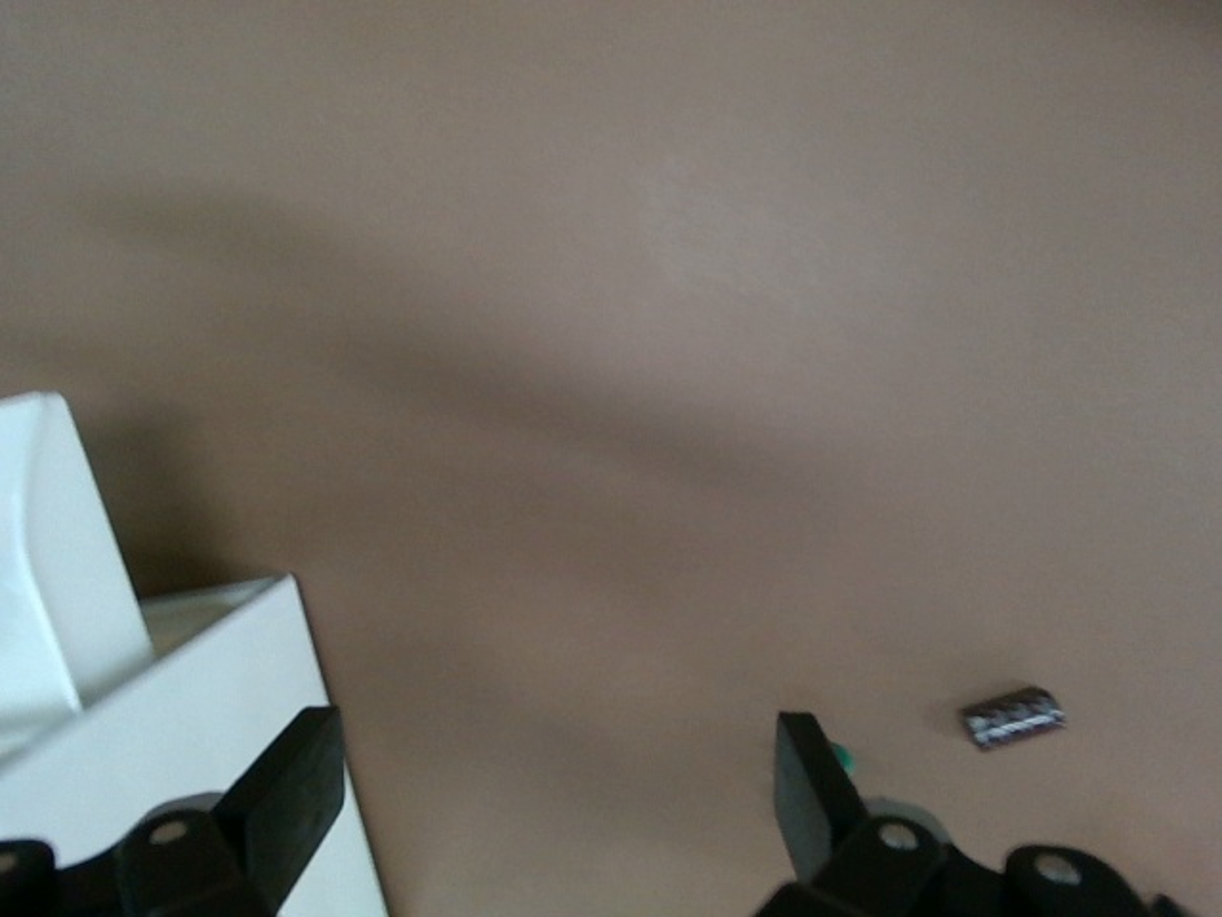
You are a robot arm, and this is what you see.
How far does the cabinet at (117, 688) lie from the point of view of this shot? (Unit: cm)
39.5cm from the camera.
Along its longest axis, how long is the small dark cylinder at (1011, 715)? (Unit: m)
I'd put the small dark cylinder at (1011, 715) at 0.069m.
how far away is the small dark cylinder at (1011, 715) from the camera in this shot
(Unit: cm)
Roughly 53.6cm from the viewpoint.
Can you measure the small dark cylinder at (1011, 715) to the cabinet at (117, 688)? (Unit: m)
It's about 0.579m.
